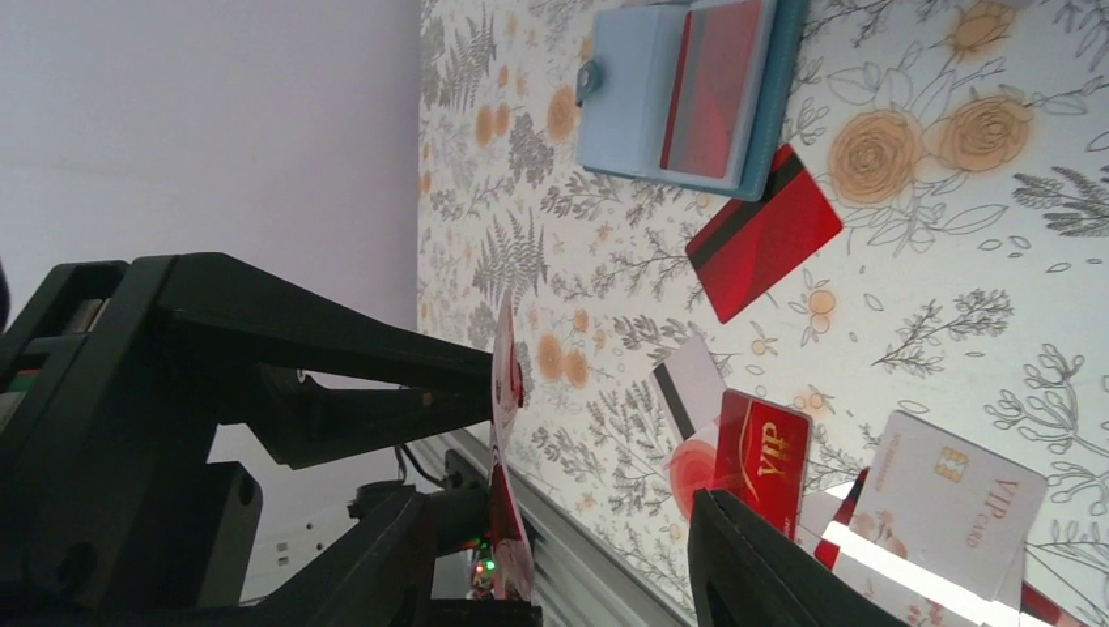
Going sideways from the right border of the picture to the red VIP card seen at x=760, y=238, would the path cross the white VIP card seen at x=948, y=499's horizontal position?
Yes

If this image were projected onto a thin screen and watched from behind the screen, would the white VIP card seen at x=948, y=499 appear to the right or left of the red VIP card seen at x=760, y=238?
Left

